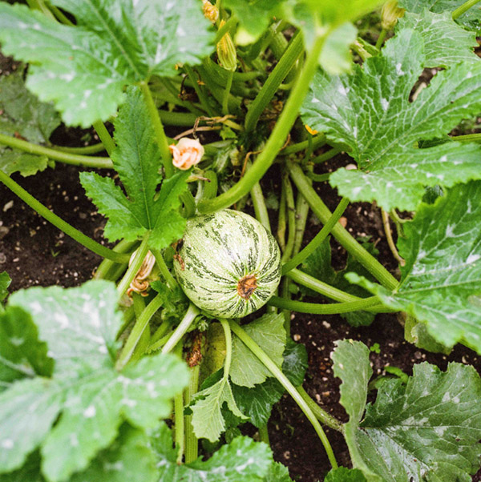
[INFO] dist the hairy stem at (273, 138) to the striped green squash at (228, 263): 25 cm
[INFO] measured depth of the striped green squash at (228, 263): 87 cm
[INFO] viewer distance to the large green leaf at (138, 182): 80 cm
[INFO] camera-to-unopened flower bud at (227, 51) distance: 88 cm
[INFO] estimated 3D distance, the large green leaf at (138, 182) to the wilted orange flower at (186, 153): 8 cm
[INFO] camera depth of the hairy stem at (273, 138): 66 cm
